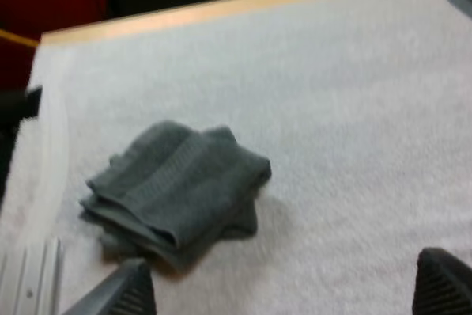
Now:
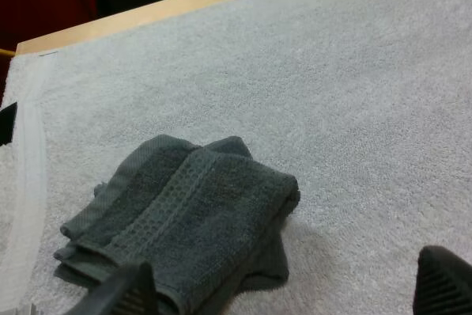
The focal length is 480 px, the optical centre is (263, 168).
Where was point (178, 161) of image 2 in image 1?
[179, 141]
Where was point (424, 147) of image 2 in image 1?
[371, 147]
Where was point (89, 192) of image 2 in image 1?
[104, 161]
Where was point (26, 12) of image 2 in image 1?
[43, 7]
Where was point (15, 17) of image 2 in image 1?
[32, 11]
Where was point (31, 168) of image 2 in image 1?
[55, 139]
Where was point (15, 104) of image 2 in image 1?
[41, 86]
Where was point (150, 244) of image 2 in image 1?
[155, 199]
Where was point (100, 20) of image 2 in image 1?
[116, 23]
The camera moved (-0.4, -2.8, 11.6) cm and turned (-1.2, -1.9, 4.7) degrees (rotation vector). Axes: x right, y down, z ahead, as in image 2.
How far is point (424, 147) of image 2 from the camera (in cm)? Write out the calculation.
Same point in image 1: (371, 147)
Lens distortion: small
Corrected for the turn = (371, 147) rotated by (1.2, 1.9, -4.7) degrees = (385, 127)
Shift in x = 385 - 424 = -39 px
Pixels from centre = 385 - 263 = 122 px
Depth = (focal length × move right - pixels from centre × move ahead) / shift = (480 × (-0.4) - 122 × 11.6) / (-39) = (-192 - 1415.2) / (-39) = -1607.2 / (-39) = 41.2 cm
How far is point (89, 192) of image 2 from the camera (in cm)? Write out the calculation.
Same point in image 1: (104, 161)
Lens distortion: small
Corrected for the turn = (104, 161) rotated by (1.2, 1.9, -4.7) degrees = (121, 163)
Shift in x = 121 - 89 = 32 px
Pixels from centre = 121 - 263 = -142 px
Depth = (focal length × move right - pixels from centre × move ahead) / shift = (480 × (-0.4) - (-142) × 11.6) / 32 = (-192 - (-1647.2)) / 32 = 1455.2 / 32 = 45.5 cm
